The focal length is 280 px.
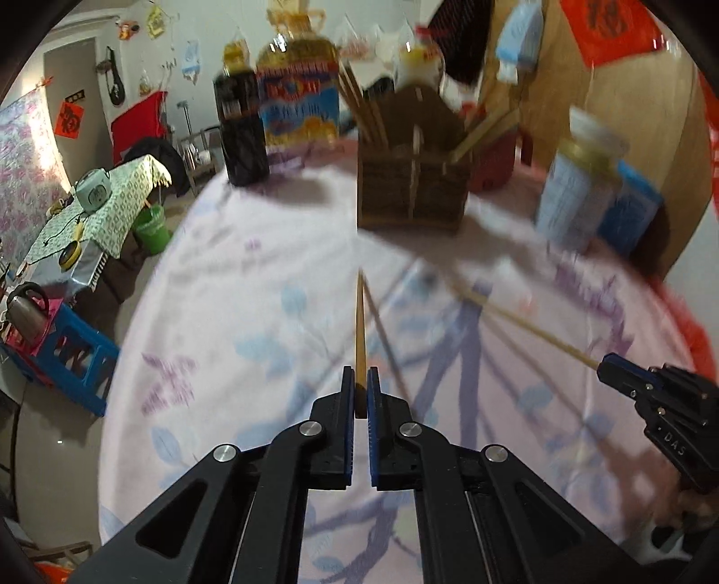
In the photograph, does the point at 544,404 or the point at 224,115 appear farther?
the point at 224,115

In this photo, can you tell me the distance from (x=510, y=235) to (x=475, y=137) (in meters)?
0.181

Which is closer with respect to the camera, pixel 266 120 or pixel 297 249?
pixel 297 249

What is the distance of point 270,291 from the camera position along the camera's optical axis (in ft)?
0.941

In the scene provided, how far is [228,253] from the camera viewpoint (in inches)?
12.70

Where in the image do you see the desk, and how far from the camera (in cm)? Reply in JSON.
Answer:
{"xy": [251, 323], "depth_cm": 25.9}

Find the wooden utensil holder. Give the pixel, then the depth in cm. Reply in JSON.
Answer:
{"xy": [411, 184], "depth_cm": 30.9}

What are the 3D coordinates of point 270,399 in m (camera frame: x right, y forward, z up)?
(-0.075, 0.214, -0.079)

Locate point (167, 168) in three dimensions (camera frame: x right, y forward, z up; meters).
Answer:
(-1.547, 1.605, 1.100)

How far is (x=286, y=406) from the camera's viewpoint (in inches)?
8.34

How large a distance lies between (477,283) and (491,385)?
13.0 centimetres

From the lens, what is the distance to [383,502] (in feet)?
0.545

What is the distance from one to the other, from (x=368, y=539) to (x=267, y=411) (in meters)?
0.131

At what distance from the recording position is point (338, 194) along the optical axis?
0.419 meters

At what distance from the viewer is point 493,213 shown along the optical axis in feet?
1.361

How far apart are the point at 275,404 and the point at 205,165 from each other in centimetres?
229.0

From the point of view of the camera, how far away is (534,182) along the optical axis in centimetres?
46.2

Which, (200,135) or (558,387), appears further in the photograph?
(200,135)

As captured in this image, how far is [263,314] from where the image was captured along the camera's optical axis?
0.268 metres

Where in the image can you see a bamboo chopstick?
(360, 332)
